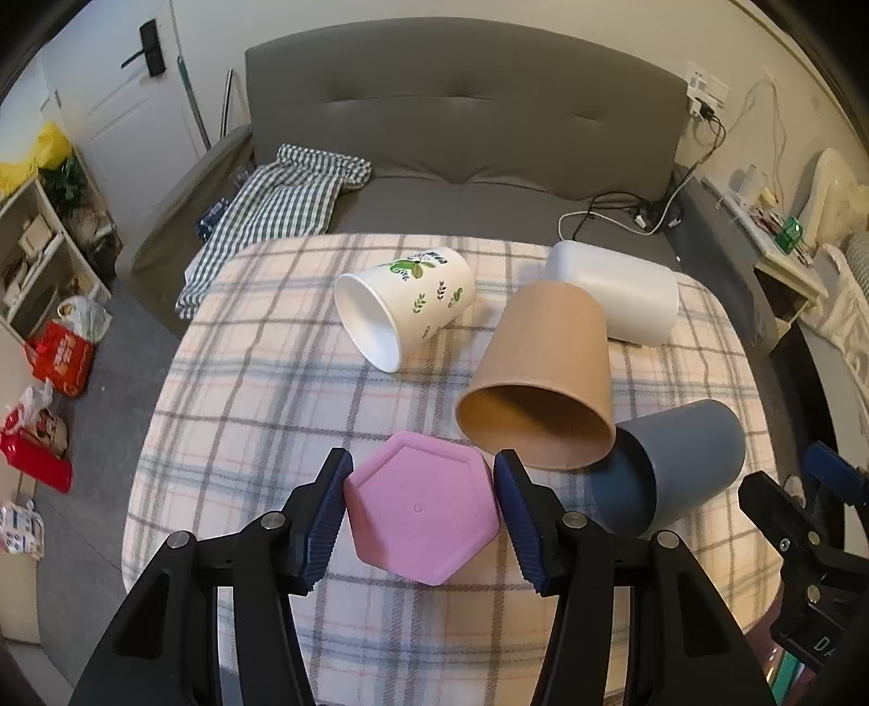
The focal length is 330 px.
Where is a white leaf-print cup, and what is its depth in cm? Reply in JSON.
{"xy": [402, 306], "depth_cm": 19.0}
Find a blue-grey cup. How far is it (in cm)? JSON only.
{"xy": [678, 462], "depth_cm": 12.9}
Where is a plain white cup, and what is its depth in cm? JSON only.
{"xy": [614, 290], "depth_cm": 20.2}
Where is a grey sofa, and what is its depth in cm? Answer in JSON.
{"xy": [462, 142], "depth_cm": 66.4}
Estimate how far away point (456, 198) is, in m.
0.695
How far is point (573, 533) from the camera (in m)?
0.069
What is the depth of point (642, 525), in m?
0.158
